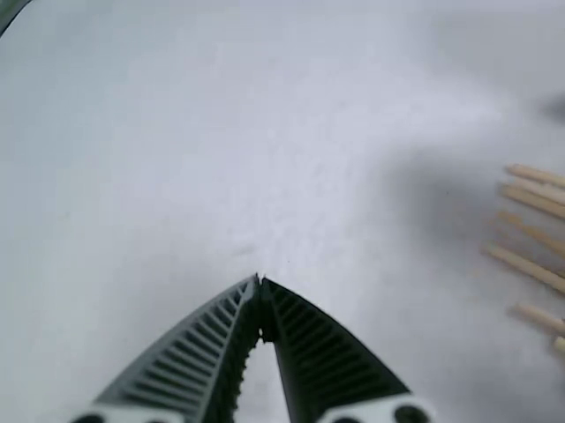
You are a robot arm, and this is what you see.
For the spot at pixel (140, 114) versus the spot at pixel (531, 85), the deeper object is the spot at pixel (140, 114).
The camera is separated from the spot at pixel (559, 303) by 17 centimetres.
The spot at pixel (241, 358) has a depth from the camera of 10 centimetres.
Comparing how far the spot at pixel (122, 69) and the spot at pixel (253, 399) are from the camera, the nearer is the spot at pixel (253, 399).
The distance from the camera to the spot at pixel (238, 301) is 12 centimetres.
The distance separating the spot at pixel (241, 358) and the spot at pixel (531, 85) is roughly 22 centimetres.
